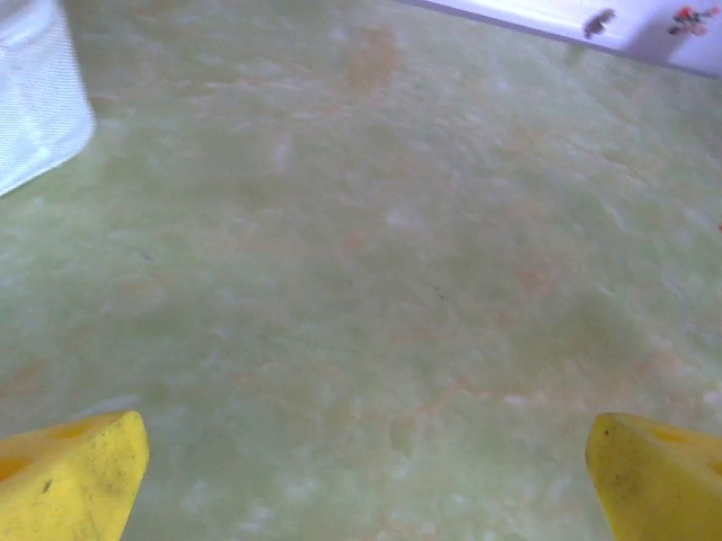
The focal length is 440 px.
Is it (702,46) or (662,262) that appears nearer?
(662,262)

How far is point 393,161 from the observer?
36.4 centimetres

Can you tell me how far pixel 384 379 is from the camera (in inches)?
10.50

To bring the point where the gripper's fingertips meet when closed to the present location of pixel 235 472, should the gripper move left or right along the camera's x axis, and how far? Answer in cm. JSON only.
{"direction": "left", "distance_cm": 6.4}

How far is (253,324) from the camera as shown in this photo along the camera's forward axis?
0.852 ft

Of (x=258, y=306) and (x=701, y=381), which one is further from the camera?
(x=701, y=381)

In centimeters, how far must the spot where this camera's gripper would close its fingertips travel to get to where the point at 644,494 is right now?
5.3

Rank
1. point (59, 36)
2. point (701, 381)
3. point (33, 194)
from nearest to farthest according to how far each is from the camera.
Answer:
point (59, 36) → point (33, 194) → point (701, 381)

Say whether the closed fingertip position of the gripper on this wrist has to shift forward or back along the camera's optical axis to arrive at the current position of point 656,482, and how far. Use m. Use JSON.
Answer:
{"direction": "back", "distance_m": 0.020}

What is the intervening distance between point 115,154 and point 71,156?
2.5 centimetres

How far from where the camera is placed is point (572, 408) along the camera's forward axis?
0.972 ft

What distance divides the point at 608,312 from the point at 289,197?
265 mm

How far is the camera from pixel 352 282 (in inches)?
11.58

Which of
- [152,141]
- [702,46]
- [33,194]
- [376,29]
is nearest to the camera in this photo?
[33,194]

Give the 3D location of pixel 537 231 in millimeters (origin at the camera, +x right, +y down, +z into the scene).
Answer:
(150, -33, 375)

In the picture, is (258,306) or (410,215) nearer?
(258,306)

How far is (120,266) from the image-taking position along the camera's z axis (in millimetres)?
253

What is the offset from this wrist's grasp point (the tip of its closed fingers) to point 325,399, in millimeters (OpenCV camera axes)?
(-21, 43, 155)

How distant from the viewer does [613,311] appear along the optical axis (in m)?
0.35

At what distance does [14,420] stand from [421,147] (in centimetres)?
33.0

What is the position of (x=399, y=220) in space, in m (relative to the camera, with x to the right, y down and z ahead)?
(0.029, -0.037, 0.334)

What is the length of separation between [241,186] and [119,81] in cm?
12.4

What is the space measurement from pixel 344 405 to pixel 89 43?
325mm

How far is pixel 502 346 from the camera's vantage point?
30.5 cm

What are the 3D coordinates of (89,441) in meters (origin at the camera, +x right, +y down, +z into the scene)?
(-0.048, 0.030, 0.078)

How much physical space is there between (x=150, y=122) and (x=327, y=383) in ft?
0.72

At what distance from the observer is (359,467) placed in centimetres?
23.7
